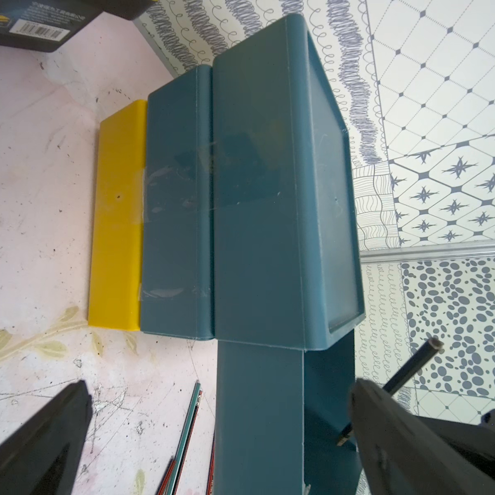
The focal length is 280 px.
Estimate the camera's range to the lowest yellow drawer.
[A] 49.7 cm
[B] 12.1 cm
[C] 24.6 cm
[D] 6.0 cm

C

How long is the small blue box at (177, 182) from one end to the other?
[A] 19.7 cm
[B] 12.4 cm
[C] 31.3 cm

A

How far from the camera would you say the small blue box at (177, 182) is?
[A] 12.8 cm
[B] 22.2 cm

B

